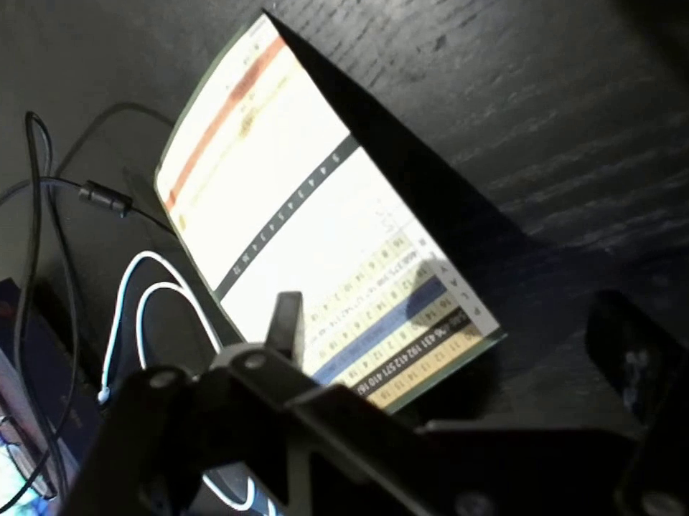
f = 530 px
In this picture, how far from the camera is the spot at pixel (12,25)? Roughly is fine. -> 306 millimetres
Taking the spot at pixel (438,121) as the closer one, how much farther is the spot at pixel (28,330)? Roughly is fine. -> 247 millimetres
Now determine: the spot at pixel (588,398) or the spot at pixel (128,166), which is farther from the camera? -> The spot at pixel (128,166)
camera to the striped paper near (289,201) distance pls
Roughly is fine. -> 200 millimetres
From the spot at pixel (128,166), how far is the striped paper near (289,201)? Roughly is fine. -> 146 millimetres
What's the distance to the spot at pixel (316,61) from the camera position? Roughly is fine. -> 202 millimetres
